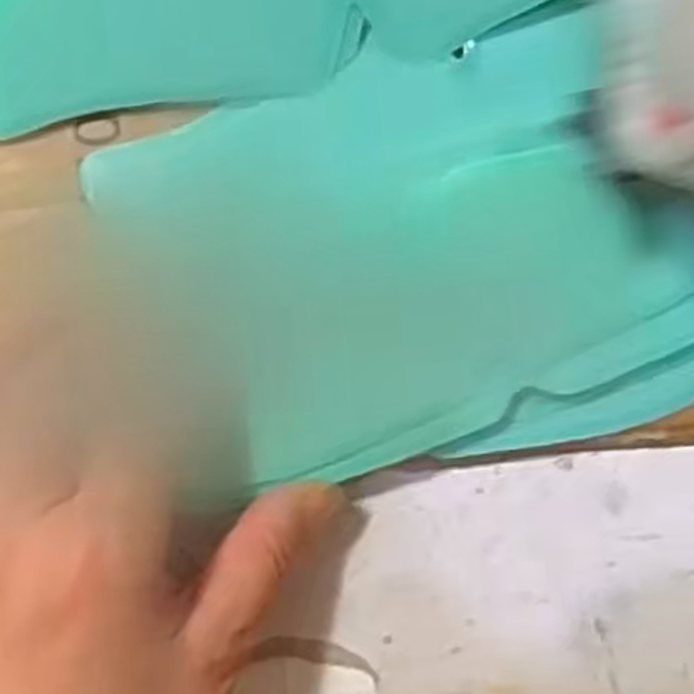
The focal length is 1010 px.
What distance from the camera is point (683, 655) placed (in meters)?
0.33

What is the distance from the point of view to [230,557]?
0.925 ft

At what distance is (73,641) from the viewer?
243mm

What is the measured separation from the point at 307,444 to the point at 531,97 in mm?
122

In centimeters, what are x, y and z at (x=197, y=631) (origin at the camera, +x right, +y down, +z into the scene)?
(-4.0, 7.4, 26.6)

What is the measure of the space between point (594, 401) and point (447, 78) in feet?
0.35

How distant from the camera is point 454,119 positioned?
306mm

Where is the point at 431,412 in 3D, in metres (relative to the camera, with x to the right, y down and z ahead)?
(0.024, 0.019, 0.311)

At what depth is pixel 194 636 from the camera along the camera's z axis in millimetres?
265

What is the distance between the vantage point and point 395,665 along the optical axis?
0.32 metres

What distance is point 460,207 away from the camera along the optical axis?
0.31 meters

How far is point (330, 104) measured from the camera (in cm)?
30.8

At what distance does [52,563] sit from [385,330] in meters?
0.12

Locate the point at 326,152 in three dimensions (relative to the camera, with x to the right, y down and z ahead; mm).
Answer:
(-7, -60, 309)

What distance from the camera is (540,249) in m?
0.31

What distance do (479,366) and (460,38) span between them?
0.10m

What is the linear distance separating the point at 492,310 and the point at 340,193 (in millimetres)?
58

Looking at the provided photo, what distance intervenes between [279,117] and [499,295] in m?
0.09
